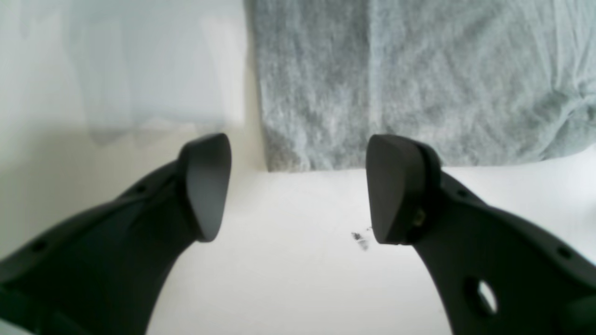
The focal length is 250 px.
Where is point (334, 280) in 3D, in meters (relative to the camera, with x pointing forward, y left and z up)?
(0.149, -0.018, -0.065)

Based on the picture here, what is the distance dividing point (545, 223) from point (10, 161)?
0.37 m

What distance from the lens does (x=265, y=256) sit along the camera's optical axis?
5.37 inches

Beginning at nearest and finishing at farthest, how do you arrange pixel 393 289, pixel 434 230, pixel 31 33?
pixel 434 230 < pixel 31 33 < pixel 393 289

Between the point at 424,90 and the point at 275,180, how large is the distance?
0.12m

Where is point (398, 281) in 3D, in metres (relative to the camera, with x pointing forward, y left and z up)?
(0.164, -0.062, -0.072)

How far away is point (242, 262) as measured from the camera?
0.13m

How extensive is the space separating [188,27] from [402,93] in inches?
5.29

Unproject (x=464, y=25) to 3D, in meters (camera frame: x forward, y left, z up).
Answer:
(0.195, -0.126, 0.113)

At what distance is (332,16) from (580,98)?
266 millimetres

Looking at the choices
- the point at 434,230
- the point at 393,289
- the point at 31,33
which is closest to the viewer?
the point at 434,230

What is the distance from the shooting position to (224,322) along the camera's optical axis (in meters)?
0.13

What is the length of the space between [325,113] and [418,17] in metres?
0.11

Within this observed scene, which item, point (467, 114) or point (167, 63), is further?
point (467, 114)

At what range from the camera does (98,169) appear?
11.5cm

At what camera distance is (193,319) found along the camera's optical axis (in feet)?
0.41

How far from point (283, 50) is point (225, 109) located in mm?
47

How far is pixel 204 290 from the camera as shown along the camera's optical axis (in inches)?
4.99

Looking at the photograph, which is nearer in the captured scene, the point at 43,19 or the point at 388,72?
the point at 43,19

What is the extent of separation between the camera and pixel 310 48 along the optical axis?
14.8cm

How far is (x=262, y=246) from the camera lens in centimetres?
13.6

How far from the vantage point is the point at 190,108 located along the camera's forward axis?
5.00 inches

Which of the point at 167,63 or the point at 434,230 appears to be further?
the point at 167,63
